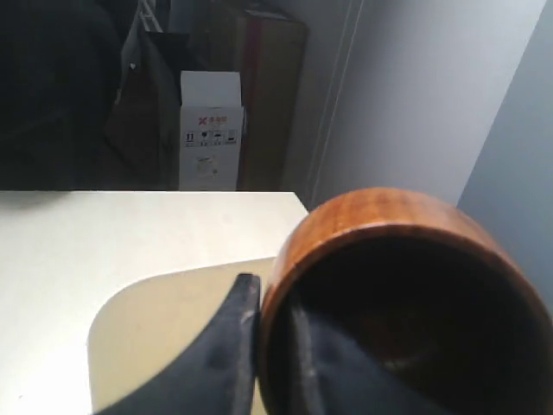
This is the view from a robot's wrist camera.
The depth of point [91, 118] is 614 millimeters.
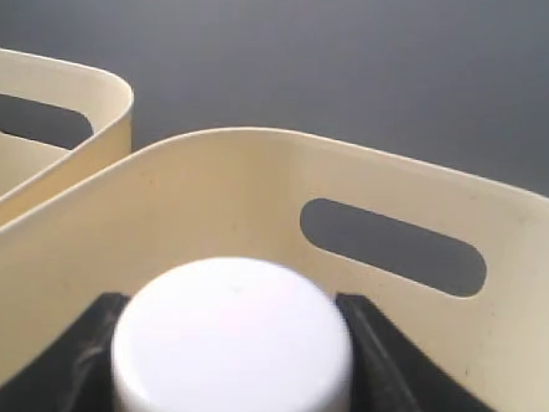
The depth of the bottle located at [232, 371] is 91 millimeters.
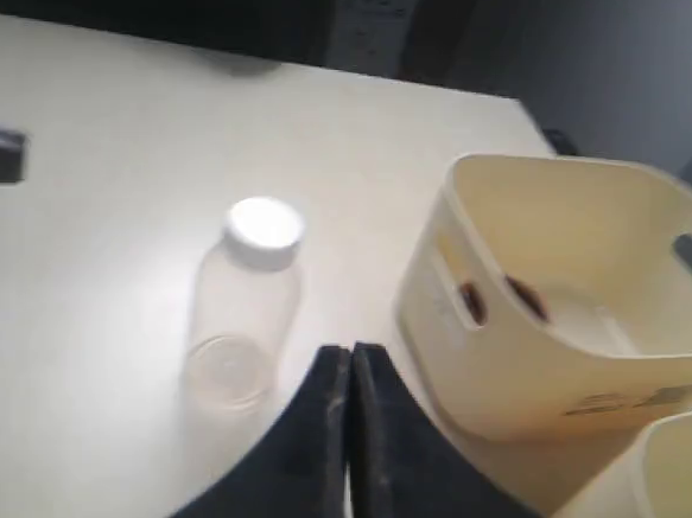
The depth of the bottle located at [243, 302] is 316 millimeters.
